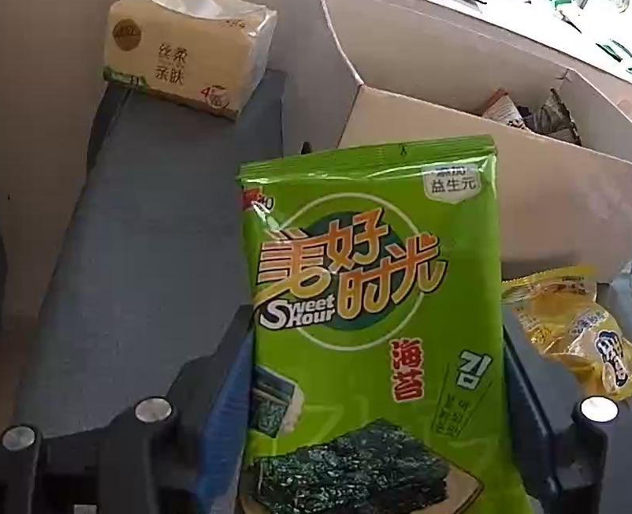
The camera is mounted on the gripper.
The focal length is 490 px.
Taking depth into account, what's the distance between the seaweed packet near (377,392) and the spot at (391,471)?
18 millimeters
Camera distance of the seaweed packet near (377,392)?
105 millimeters
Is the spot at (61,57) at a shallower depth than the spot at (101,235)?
nope
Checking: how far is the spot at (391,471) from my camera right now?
96 millimeters
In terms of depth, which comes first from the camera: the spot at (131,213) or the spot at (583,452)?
the spot at (583,452)
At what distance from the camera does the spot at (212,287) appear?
272 millimeters
